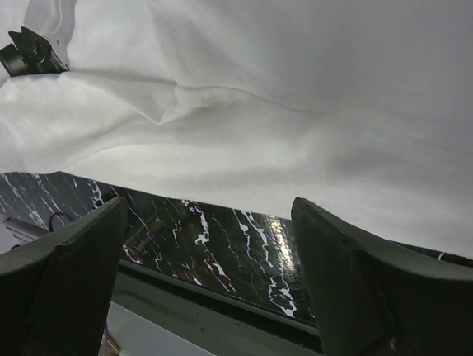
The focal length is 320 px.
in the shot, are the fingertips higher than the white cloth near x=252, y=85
No.
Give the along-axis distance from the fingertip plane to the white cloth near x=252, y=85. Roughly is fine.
Something like 2 in.
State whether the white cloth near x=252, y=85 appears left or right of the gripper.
I'm going with right.
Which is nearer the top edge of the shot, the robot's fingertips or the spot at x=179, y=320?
The robot's fingertips are closer to the top edge than the spot at x=179, y=320.
